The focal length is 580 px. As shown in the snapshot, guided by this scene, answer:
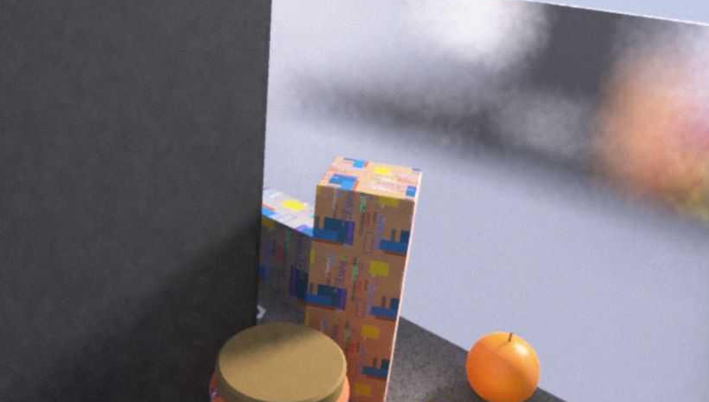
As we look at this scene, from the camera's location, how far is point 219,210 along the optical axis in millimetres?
403

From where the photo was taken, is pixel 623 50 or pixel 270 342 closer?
pixel 270 342

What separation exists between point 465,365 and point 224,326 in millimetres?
261

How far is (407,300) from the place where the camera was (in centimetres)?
107.8

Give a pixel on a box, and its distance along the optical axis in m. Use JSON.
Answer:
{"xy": [361, 267], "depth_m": 0.421}

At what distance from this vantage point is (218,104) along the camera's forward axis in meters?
0.37

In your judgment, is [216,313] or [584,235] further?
[584,235]

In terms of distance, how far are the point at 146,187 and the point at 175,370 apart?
0.15 metres

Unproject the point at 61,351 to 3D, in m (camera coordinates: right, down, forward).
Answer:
(-0.178, 0.091, 0.354)

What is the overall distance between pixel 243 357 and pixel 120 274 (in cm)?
9.3

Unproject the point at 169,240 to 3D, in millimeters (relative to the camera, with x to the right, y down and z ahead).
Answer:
(-121, 26, 382)

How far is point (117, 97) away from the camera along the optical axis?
0.32 metres

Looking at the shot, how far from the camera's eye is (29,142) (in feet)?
0.98

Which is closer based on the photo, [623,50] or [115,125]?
[115,125]

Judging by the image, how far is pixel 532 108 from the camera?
33.19 inches

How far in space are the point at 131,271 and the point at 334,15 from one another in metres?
0.76

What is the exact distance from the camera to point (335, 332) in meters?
0.45

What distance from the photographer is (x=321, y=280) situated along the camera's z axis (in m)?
0.43
